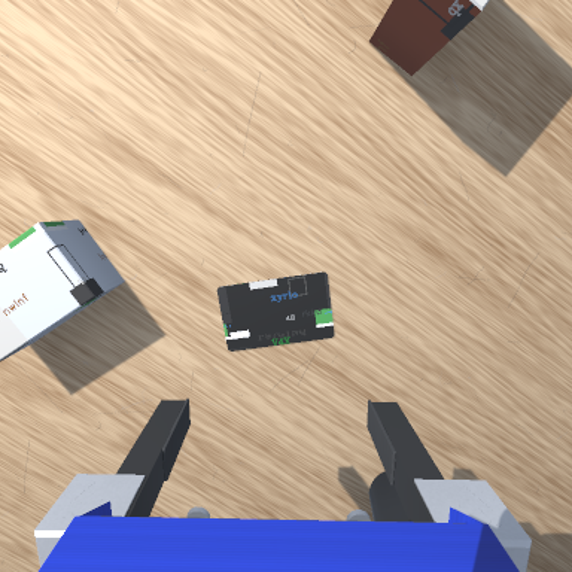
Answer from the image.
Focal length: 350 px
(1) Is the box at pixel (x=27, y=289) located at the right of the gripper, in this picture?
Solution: no
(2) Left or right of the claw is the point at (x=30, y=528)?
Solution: Confirmed: left.
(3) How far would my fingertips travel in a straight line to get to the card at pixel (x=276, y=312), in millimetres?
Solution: It's 134 mm.
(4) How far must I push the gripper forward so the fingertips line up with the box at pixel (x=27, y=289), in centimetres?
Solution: Roughly 8.4 cm ahead of the tips.
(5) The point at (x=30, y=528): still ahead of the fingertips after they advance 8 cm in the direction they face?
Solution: yes
